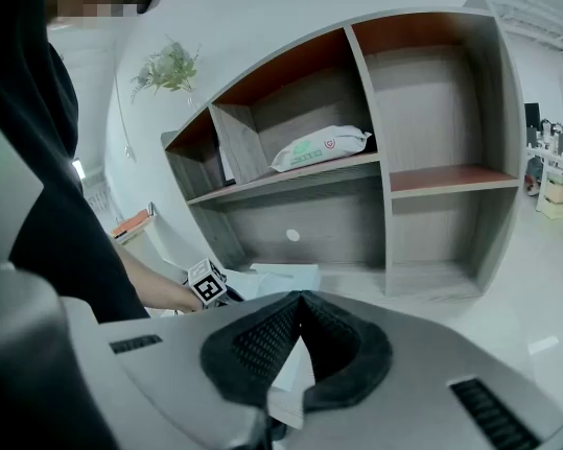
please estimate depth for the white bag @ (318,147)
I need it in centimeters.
~25.1 centimeters
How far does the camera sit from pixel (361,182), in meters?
~0.344 meters
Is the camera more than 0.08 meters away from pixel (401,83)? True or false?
true
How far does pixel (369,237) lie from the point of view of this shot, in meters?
~0.412 meters
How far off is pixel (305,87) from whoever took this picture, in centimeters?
~28.7 centimeters
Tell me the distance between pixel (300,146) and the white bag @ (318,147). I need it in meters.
~0.034 meters
